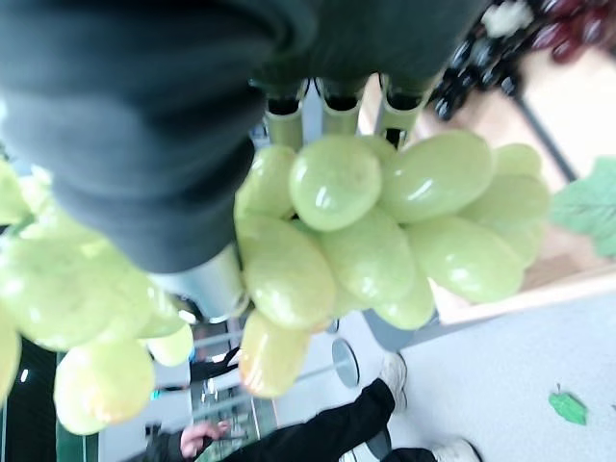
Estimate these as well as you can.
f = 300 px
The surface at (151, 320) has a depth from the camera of 9.8 centimetres.
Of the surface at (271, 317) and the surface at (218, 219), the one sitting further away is the surface at (271, 317).
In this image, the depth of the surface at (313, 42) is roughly 6.3 centimetres.
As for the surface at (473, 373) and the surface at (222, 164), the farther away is the surface at (473, 373).
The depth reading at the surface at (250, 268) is 8.3 centimetres.
